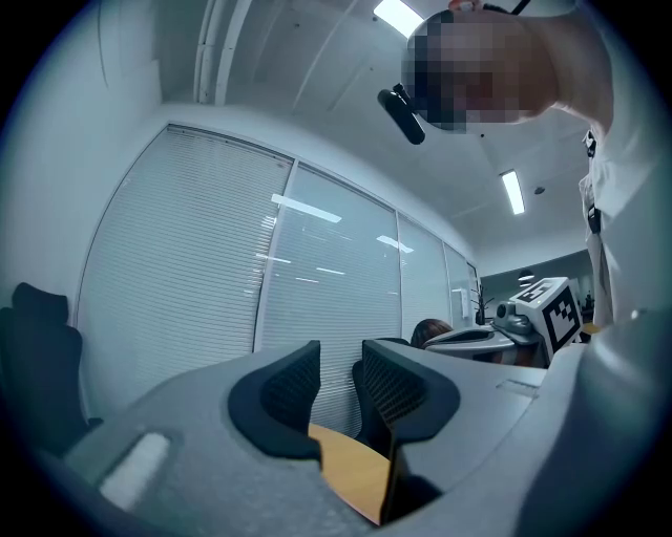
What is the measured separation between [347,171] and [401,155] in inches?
52.60

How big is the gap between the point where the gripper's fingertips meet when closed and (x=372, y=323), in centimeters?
110.8

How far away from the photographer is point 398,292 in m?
1.348

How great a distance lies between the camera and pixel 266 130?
1042 mm

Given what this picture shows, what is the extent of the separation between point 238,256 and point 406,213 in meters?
1.751

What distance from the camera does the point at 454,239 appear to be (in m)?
2.484

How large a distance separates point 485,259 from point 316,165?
419.4cm

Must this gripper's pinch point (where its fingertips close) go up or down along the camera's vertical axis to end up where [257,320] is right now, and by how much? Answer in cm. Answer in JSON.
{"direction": "down", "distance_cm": 22.8}

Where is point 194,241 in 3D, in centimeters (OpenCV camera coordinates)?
(-74.1, -12.1, 65.3)

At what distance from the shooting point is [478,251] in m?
3.188

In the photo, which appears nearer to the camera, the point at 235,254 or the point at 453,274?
the point at 235,254

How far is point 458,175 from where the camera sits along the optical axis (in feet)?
7.036

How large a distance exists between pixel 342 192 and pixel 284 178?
0.502 m

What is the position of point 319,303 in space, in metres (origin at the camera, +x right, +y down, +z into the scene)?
(-0.111, 0.237, 0.949)

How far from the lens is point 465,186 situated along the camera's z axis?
2291mm

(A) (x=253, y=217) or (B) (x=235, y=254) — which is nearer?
(B) (x=235, y=254)

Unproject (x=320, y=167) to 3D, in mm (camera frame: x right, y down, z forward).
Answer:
(-143, -820, 1200)

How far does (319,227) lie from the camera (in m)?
1.081

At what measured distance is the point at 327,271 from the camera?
1028 millimetres

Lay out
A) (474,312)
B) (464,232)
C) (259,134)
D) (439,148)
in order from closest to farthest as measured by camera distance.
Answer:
(259,134) < (439,148) < (474,312) < (464,232)

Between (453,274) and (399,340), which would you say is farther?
(453,274)

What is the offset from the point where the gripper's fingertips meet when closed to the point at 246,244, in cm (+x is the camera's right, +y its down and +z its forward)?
(-51.3, -16.4, 68.9)

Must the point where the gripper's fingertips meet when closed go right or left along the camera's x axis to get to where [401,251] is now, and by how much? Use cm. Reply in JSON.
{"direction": "right", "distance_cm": 62.7}

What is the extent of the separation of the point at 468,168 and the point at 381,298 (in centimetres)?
276.1

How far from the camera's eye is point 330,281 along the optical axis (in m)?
1.023

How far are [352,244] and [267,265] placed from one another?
0.639 meters

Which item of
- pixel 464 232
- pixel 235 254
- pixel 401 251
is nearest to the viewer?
pixel 235 254
